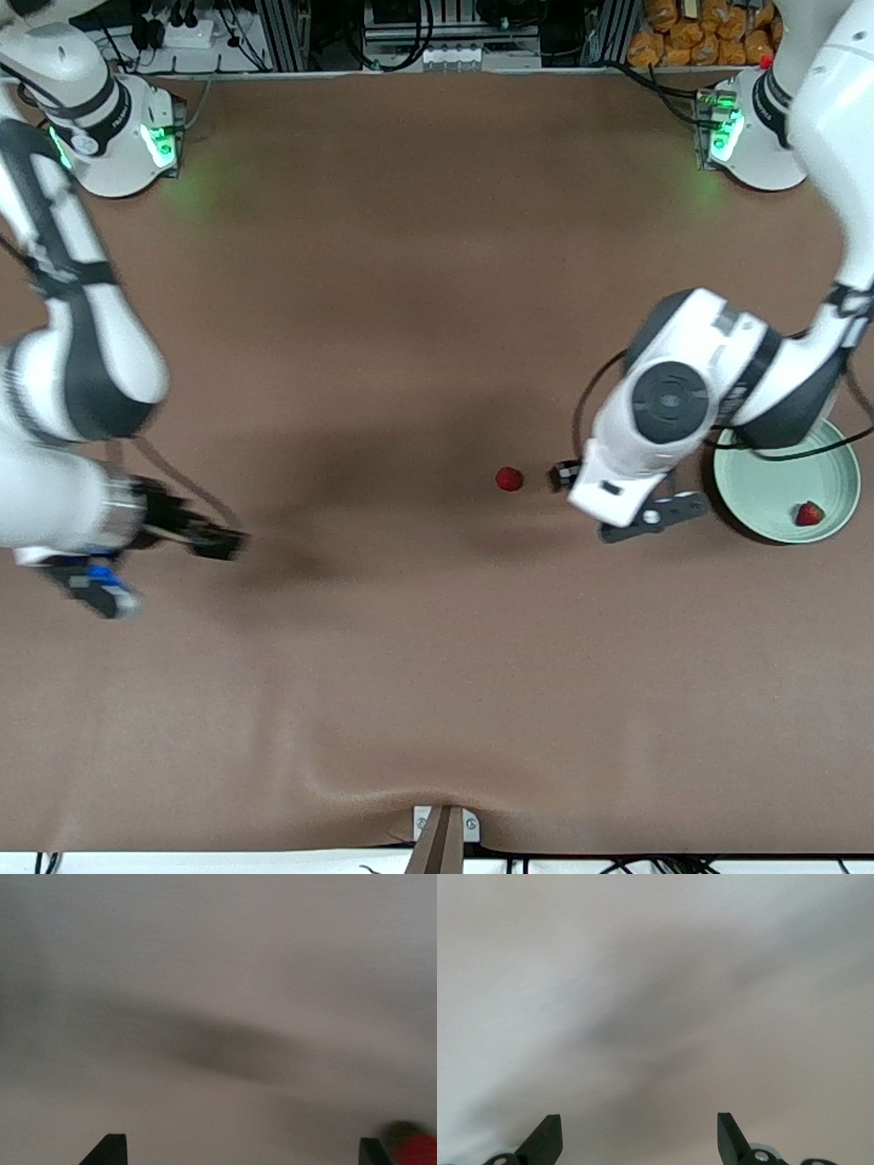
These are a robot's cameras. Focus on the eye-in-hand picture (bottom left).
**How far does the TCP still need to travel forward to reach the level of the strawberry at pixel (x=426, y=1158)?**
4.6 centimeters.

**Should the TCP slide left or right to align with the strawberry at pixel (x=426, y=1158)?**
Right.

